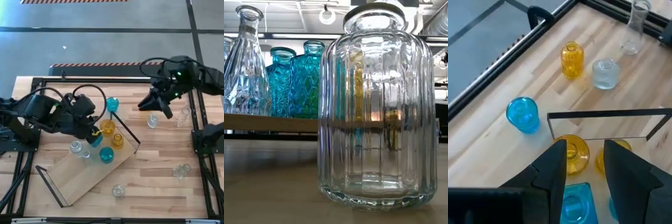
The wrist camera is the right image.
left/right + up/down from the gripper axis to the lone amber vase @ (571,59)
Answer:
In the plane at right angles to the fingers, the tool must move to align with the lone amber vase @ (571,59) by 0.01 m left and 0.01 m up.
How far does the arm still need to advance before the fingertips are even with the lone amber vase @ (571,59)?
Answer:
Measured along the approach axis, the fingertips are short of the lone amber vase @ (571,59) by 0.42 m.
